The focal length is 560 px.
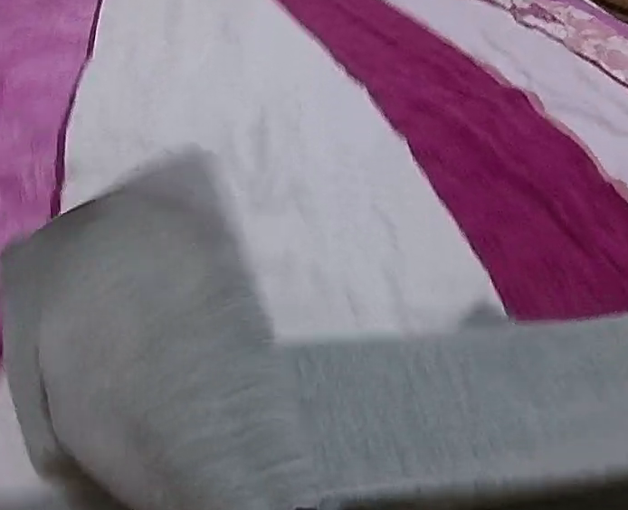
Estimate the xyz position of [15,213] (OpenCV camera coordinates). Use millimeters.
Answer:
(-227, -42, 384)

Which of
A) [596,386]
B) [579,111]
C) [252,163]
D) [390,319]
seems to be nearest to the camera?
[596,386]

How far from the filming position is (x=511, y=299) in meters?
0.31

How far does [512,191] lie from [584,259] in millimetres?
84

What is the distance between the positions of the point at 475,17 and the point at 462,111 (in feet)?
1.35

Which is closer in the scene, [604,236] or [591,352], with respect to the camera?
[591,352]

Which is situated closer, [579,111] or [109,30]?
[579,111]

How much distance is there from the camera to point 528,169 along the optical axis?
0.43m

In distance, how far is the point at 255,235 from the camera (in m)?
0.35

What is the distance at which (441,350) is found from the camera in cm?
23.2

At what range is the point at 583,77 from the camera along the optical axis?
24.86 inches

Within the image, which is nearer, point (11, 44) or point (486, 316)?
point (486, 316)

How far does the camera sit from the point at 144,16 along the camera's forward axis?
0.77m

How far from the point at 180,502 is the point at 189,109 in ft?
1.37

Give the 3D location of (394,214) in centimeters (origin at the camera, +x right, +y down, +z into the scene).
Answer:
(5.4, -2.8, 37.0)

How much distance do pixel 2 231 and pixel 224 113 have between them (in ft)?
0.72

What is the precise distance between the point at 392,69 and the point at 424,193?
25.6 centimetres

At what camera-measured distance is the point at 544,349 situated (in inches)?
9.08

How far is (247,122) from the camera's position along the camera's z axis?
474 mm

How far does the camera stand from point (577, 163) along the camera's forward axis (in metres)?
0.45

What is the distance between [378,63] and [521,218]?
30.4cm

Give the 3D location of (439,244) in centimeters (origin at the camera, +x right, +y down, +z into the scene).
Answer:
(7.9, -0.8, 34.6)

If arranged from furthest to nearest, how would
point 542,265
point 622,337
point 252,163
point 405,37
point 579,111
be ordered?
1. point 405,37
2. point 579,111
3. point 252,163
4. point 542,265
5. point 622,337
